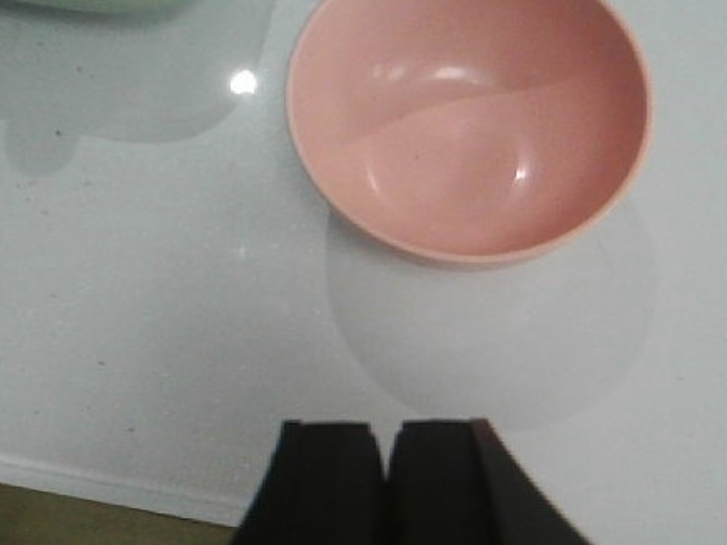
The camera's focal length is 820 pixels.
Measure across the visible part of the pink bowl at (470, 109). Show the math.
Real size ~ 13.6 cm
Opposite edges: (288, 103), (647, 103)
Size in pixels = 647 - 288 = 359 px
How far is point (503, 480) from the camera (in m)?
0.094
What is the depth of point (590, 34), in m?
0.336
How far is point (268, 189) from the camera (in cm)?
35.5
